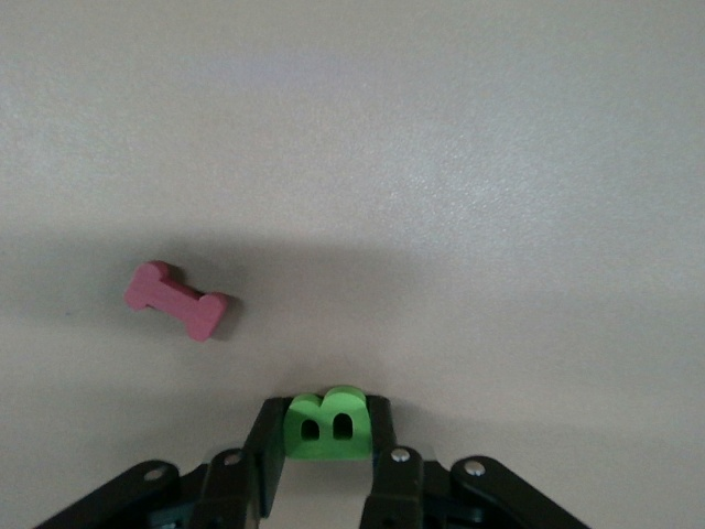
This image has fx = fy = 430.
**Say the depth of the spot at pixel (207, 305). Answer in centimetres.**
14 centimetres

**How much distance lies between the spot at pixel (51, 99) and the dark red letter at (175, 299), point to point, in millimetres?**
80 millimetres

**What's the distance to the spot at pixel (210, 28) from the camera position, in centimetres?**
14 centimetres

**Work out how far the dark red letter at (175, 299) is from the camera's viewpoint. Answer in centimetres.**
14 centimetres

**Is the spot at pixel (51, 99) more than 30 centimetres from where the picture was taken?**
no

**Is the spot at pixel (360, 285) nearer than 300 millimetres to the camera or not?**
yes

